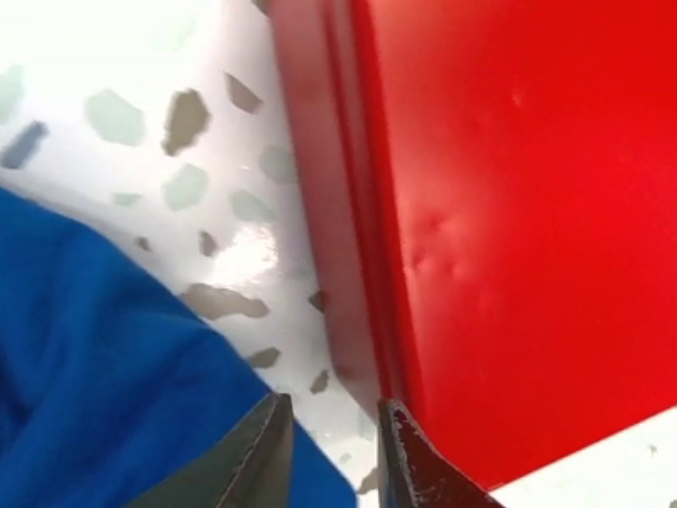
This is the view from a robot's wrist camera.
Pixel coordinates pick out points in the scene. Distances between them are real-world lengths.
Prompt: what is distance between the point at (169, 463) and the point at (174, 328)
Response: 1.5 inches

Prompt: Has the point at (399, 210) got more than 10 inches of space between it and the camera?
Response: No

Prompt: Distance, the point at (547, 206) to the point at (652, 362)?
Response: 2.9 inches

